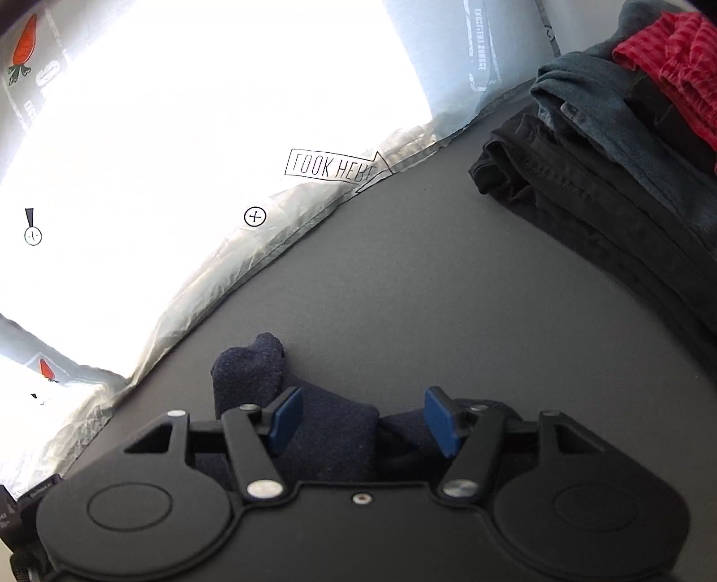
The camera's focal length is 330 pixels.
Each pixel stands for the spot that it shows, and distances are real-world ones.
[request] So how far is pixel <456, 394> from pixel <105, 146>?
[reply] Straight line: 0.408 meters.
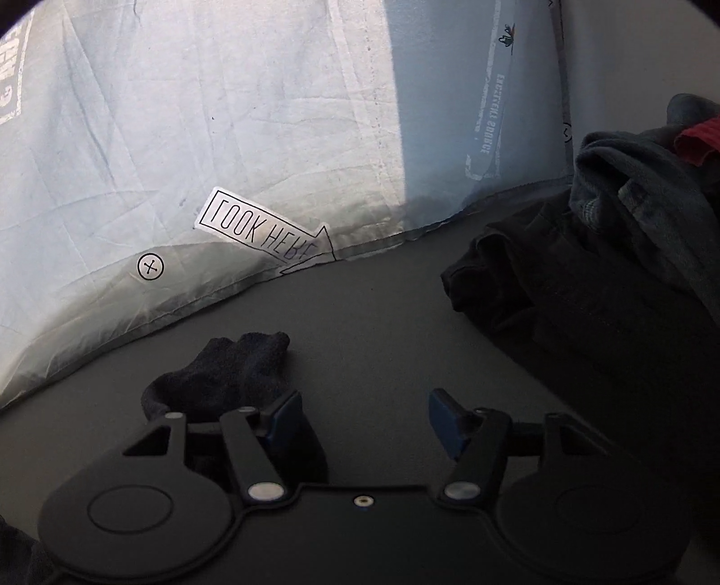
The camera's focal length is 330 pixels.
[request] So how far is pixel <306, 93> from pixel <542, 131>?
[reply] Straight line: 0.247 meters.
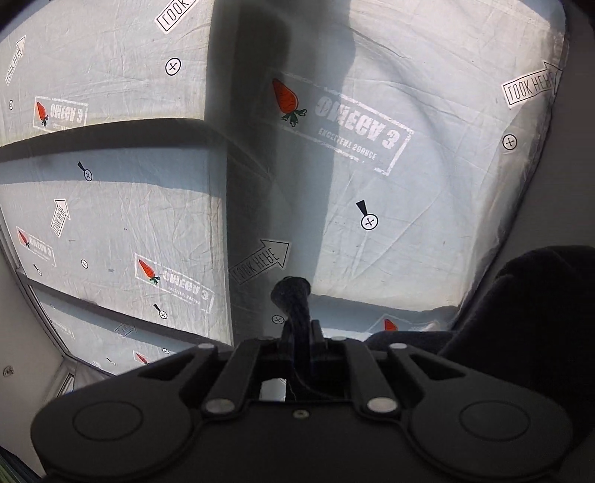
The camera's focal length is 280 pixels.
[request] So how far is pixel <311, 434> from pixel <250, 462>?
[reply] Straight line: 0.014 meters.
